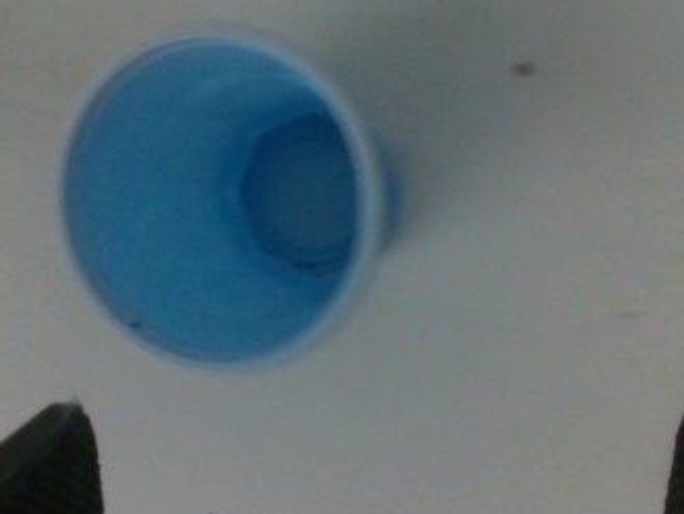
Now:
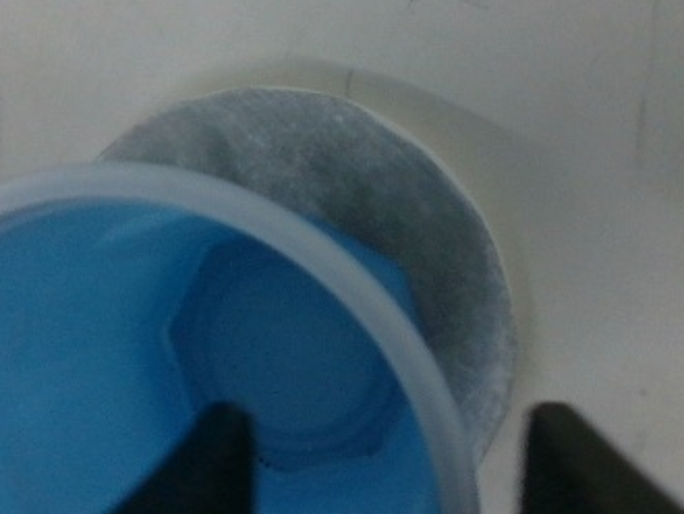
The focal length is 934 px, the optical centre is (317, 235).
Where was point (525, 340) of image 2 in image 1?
out of view
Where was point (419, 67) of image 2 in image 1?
out of view
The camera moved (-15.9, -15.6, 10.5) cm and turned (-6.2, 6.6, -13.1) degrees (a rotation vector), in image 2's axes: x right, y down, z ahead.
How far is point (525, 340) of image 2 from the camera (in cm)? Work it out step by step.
In image 1: out of view, so can't triangulate
Depth ≈ 15.8 cm
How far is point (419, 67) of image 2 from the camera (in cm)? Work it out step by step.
In image 1: out of view, so can't triangulate
Depth ≈ 15.8 cm
